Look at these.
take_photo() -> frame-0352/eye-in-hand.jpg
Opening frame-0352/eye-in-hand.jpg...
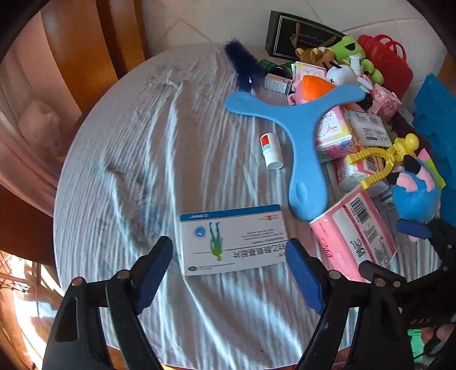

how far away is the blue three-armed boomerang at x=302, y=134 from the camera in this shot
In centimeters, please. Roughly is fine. 22 cm
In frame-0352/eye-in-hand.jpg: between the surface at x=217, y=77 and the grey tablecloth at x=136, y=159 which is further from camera The surface at x=217, y=77
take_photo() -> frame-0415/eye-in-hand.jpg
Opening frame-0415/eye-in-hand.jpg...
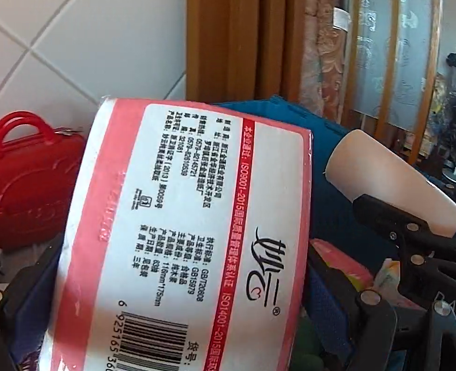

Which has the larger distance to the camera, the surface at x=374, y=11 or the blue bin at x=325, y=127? The surface at x=374, y=11
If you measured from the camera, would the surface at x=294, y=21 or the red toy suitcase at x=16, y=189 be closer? The red toy suitcase at x=16, y=189
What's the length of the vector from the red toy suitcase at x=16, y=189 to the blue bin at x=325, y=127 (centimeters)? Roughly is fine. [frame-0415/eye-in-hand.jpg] 63 cm
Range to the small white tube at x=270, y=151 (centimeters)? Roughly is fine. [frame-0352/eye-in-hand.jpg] 23 cm
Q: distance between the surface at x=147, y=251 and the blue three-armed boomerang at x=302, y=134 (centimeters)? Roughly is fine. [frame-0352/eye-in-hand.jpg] 26 cm
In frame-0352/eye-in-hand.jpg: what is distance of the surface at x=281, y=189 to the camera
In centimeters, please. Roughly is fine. 23 cm
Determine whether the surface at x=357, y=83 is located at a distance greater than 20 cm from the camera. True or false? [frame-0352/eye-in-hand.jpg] True
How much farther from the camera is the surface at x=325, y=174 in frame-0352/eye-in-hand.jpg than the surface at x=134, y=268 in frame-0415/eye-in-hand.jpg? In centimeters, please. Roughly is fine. 16 cm
